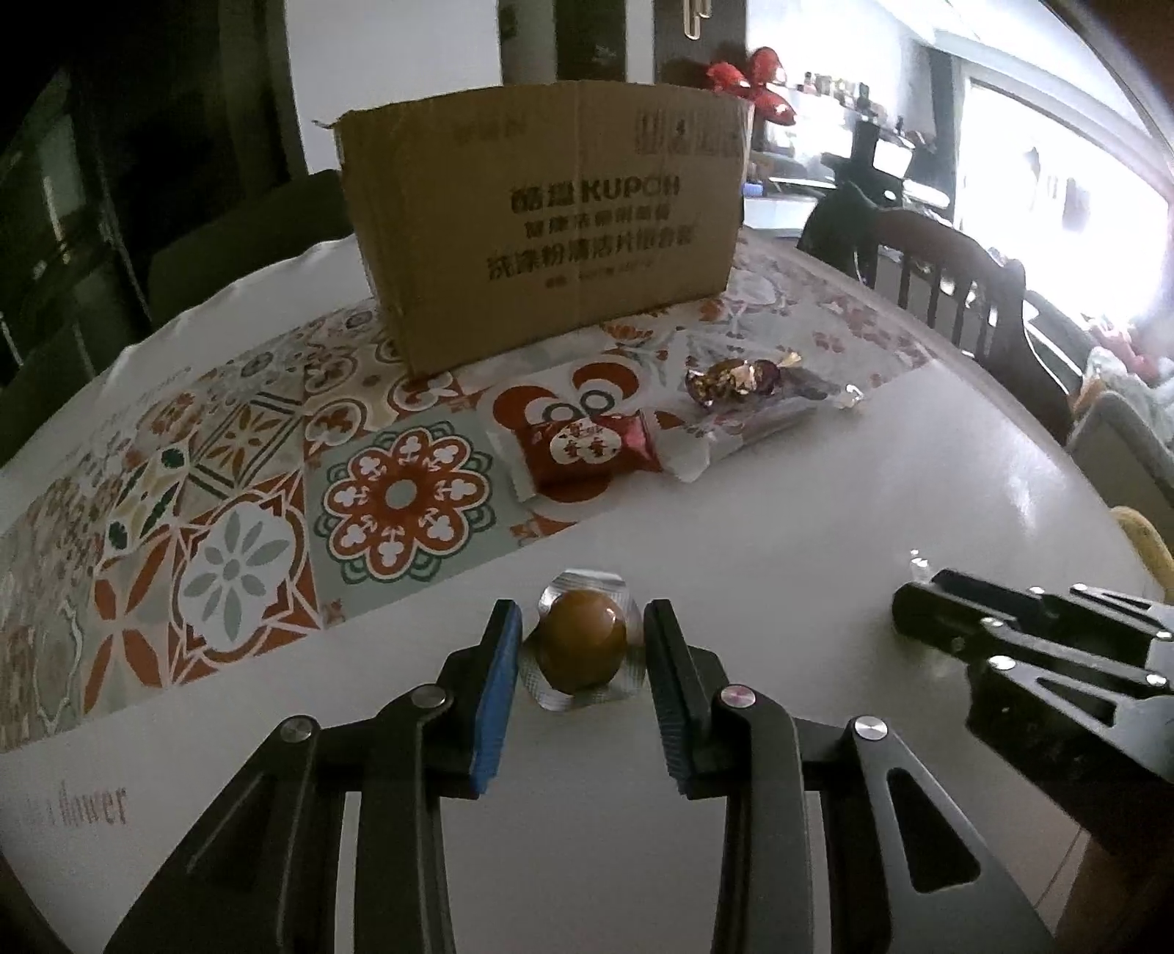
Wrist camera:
Q1. For my lab report, what is the width of the red packet at column 605, row 445?
A1. 2.4 cm

Q2. How long is the red packet at column 605, row 445, measured along its longest visible side?
A: 0.8 cm
B: 2.7 cm
C: 4.9 cm
D: 1.5 cm
A2. C

Q3. Give the depth of the brown cardboard box at column 511, row 216 relative to the camera.
A: 18.2 cm
B: 37.8 cm
A3. A

Q4. Range to the tiled runner at column 299, row 488?
A: 18.4 cm
B: 70.0 cm
C: 35.9 cm
A4. A

